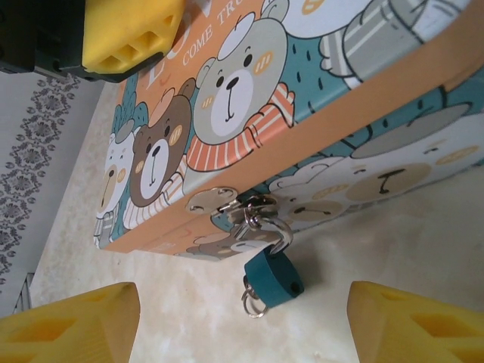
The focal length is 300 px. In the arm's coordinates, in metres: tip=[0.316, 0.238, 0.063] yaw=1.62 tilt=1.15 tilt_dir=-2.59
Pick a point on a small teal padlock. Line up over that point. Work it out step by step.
Small teal padlock: pixel (273, 283)
Spot straight below the gripper: (335, 306)
Offset right in the image ≈ -0.017 m
Offset up in the image ≈ 0.009 m
Image right, in the arm's axes = (cos(yaw), sin(yaw)) = (cos(1.62), sin(1.62)) = (-0.049, 0.999)
Image up, in the arm's axes = (-sin(yaw), cos(yaw)) = (-0.999, -0.049)
Move = offset right * image right + offset up * image up = -0.017 * (-0.049, 0.999) + 0.009 * (-0.999, -0.049) = (-0.008, -0.017) m
Goal = tip + move = (0.316, 0.238) + (-0.008, -0.017) = (0.308, 0.221) m
Length of the move = sqrt((-0.008)^2 + (-0.017)^2) = 0.019 m
Lined up to begin with (within 0.02 m)? 0.019 < 0.02, so yes
